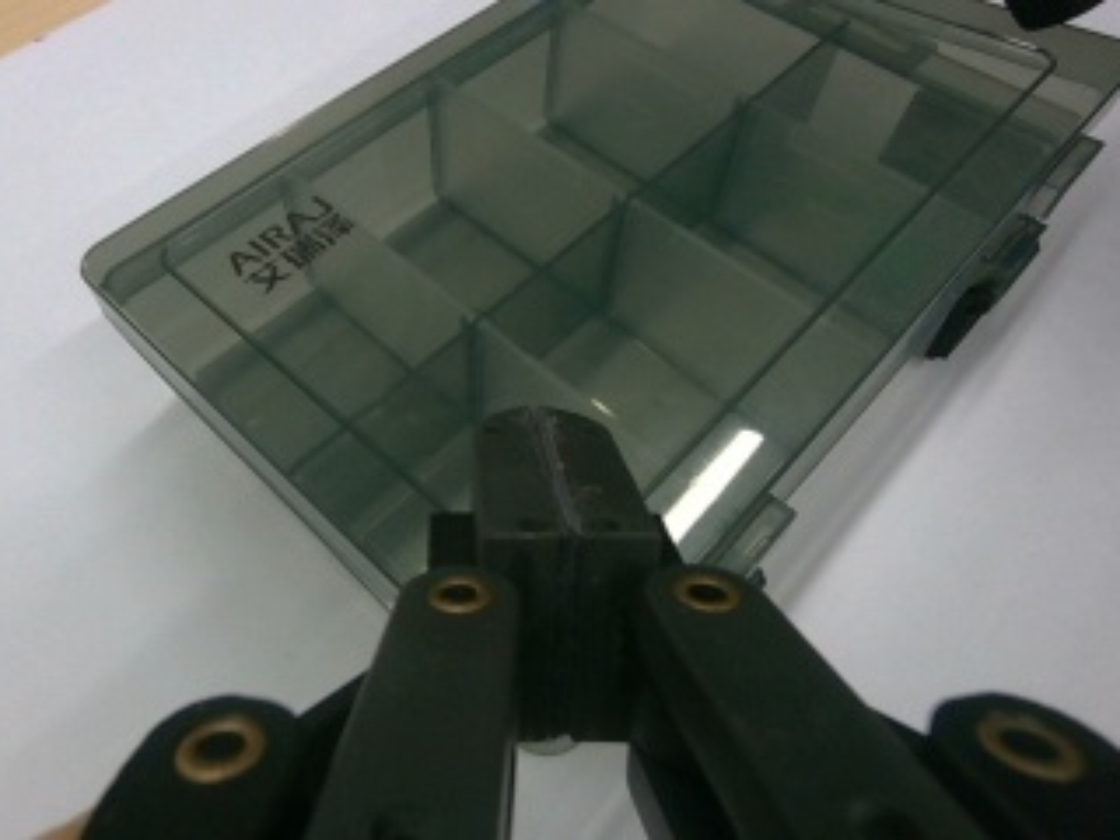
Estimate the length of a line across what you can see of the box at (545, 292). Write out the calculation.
True size ≈ 20.3 cm
Edges: (121, 326), (1032, 254)
Apparent size = sqrt((1032 - 121)^2 + (326 - 254)^2) = 914 px
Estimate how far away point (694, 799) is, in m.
0.065
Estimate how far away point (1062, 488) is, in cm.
17.9
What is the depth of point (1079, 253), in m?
0.217
